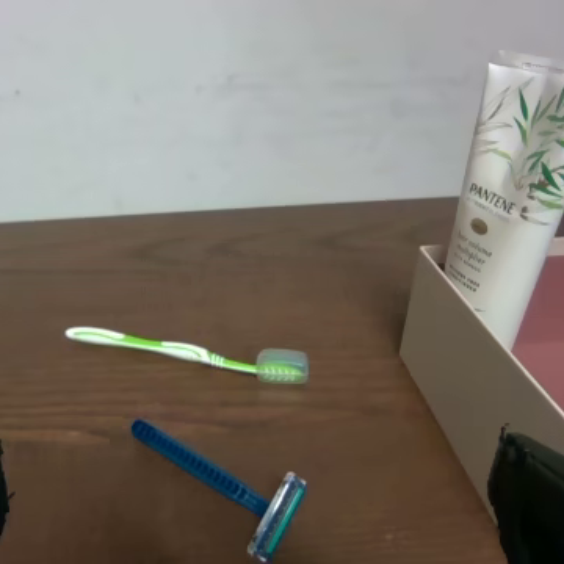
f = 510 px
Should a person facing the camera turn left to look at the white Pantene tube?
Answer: yes
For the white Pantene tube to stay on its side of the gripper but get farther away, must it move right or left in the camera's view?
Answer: right
